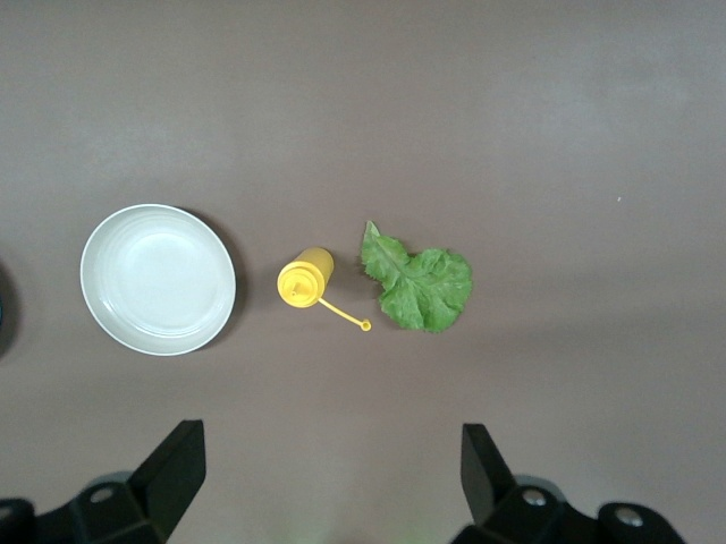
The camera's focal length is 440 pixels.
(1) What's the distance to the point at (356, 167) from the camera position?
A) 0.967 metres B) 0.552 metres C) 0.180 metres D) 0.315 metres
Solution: B)
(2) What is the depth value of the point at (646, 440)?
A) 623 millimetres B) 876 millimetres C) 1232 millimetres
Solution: A)
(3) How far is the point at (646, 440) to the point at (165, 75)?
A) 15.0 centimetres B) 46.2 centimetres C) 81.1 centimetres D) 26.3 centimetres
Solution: C)
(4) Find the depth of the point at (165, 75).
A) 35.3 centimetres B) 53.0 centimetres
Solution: B)
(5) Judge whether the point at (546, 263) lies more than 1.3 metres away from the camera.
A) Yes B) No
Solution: B)
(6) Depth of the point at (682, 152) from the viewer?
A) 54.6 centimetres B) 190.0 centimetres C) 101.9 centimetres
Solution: A)
